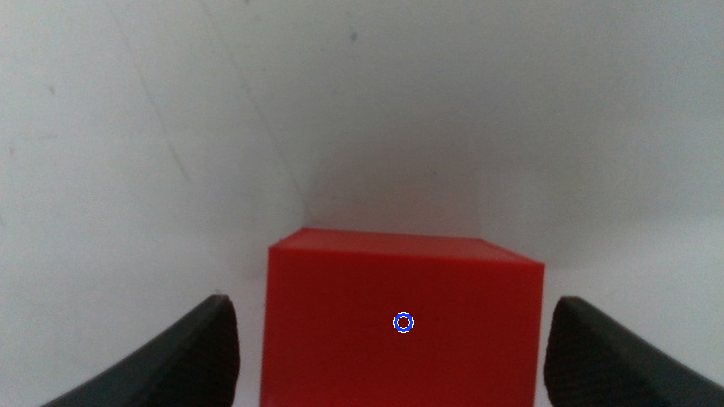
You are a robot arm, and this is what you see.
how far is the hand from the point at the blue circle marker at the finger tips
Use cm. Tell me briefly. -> I'd put it at 2 centimetres.
